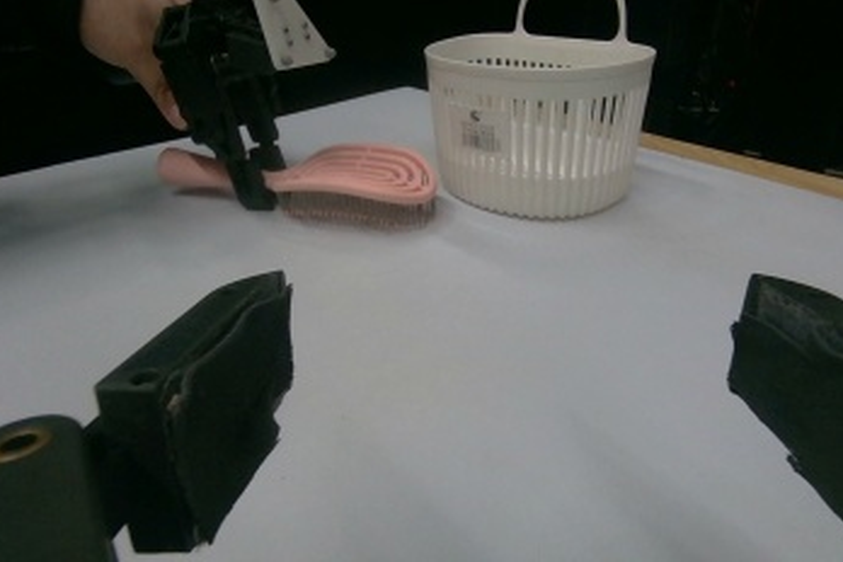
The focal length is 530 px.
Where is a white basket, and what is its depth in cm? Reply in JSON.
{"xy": [538, 95], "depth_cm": 31.1}
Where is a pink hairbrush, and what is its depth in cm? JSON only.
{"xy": [359, 182], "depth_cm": 36.1}
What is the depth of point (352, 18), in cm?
115.0
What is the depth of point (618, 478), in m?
0.188
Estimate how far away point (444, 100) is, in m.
0.354
